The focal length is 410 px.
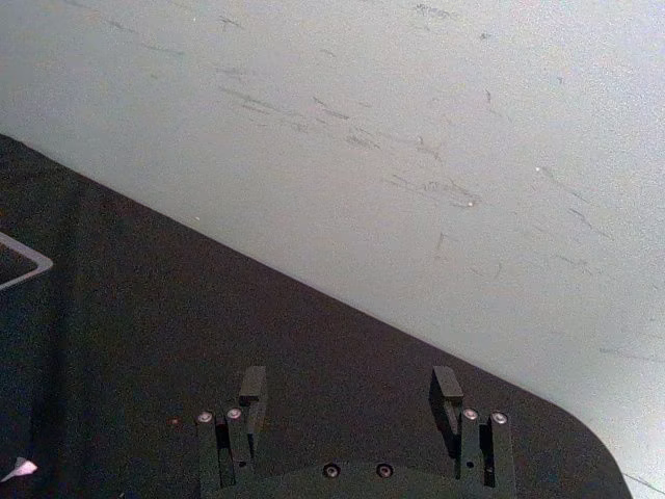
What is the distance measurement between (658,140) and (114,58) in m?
0.514

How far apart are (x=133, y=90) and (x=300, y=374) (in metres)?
0.346

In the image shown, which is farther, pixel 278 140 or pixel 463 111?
pixel 278 140

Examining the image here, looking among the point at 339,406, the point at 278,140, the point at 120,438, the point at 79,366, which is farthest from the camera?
the point at 278,140

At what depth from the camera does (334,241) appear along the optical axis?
1.421 ft

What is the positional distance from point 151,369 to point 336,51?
0.305 m

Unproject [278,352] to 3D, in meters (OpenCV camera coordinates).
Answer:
(-0.042, 0.086, 0.343)

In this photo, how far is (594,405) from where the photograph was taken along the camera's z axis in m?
0.420

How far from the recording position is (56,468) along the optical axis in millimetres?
217

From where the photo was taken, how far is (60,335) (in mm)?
284

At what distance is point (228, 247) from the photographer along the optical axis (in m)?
0.451

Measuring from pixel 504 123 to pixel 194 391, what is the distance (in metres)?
0.328

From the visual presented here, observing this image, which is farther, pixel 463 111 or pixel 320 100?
pixel 320 100

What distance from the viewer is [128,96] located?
0.440 metres

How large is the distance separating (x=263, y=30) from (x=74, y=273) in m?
0.273

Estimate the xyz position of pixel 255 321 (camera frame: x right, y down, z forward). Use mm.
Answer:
(-66, 64, 365)

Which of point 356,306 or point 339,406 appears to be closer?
point 339,406

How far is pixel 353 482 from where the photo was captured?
9.7 cm

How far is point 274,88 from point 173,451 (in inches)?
12.50

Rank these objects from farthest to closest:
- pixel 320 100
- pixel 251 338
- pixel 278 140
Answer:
pixel 278 140 → pixel 320 100 → pixel 251 338

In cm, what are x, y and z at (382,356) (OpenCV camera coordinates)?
(5.0, 10.0, 38.5)

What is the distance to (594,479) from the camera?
0.353 m

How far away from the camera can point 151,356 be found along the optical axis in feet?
0.973
